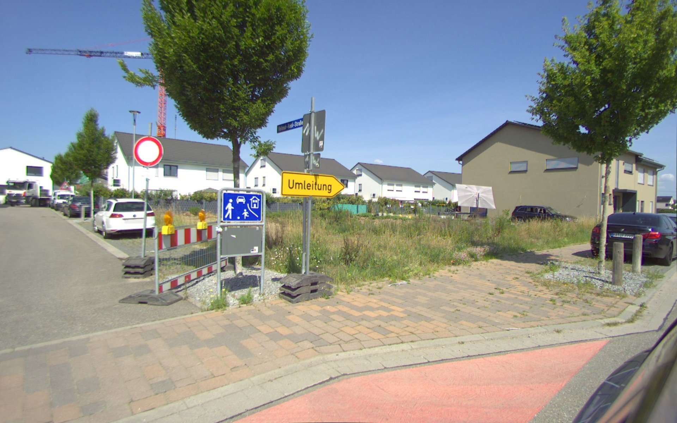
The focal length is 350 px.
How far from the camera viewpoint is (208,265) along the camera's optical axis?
6.59 m

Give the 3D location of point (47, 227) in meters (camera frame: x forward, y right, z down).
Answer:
(16.07, -13.13, 0.90)

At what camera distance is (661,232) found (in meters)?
9.68

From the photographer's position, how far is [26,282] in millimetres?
6038

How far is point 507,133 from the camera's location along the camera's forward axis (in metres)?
31.3

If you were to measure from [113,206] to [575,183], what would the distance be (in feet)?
99.2

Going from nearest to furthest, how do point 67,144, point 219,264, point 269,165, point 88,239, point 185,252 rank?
1. point 219,264
2. point 185,252
3. point 88,239
4. point 67,144
5. point 269,165

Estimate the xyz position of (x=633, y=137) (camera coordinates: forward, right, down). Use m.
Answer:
(7.29, 6.24, -1.40)

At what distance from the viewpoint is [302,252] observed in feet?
25.0

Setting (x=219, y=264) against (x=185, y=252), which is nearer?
(x=219, y=264)

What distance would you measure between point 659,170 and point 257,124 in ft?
142

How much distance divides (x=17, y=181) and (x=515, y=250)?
52996 millimetres

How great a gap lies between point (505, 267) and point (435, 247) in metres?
1.73

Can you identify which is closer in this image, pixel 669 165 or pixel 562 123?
pixel 562 123

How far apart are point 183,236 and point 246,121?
2.09 metres

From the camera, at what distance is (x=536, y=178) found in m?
29.3

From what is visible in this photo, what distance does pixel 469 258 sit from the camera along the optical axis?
8.89 metres

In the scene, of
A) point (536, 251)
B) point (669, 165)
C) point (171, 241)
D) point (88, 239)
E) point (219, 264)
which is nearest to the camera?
point (171, 241)

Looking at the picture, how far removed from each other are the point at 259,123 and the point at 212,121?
0.81m

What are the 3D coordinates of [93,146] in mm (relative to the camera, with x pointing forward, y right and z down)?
(21407, -14692, -3562)

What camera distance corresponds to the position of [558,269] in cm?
815

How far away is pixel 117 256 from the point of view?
922 cm

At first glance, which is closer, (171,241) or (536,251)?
(171,241)
